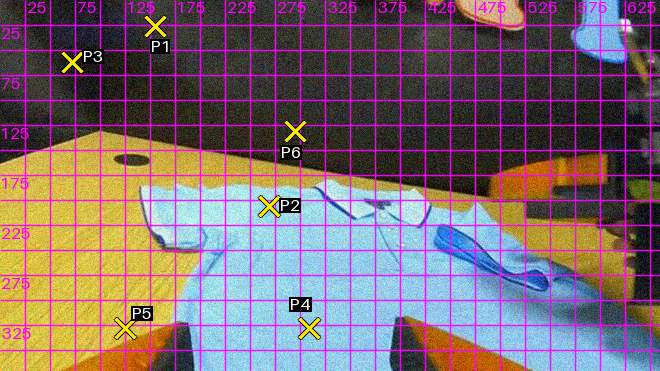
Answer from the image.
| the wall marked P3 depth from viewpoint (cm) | 55.2 |
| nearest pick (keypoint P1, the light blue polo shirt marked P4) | light blue polo shirt marked P4 |
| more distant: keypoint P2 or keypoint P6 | keypoint P6 |
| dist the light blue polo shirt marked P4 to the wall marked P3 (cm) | 62.6 |
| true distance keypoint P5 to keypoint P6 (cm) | 48.5 |
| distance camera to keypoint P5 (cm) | 20.2 |
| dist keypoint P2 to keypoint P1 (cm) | 39.0 |
